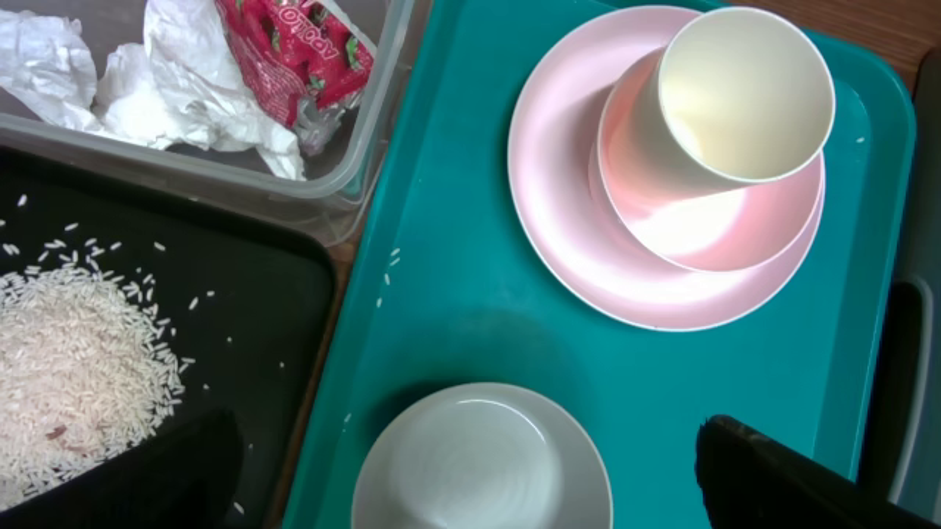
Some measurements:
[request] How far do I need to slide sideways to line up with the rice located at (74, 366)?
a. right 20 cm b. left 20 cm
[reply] b
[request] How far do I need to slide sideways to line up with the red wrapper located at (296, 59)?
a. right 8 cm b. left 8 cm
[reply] b
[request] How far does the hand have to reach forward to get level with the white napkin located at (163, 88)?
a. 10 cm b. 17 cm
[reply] b
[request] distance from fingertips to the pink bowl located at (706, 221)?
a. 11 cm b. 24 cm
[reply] b
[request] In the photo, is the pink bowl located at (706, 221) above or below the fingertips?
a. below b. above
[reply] b
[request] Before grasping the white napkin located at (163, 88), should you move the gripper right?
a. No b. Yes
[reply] a
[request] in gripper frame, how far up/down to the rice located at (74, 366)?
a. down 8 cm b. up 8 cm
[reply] a
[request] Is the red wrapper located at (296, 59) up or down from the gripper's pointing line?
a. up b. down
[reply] a
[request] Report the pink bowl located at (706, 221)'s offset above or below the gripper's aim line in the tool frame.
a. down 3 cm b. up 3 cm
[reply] a
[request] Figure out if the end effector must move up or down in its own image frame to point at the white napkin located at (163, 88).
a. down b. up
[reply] b
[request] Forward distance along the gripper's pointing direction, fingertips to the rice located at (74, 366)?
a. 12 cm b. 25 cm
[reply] a
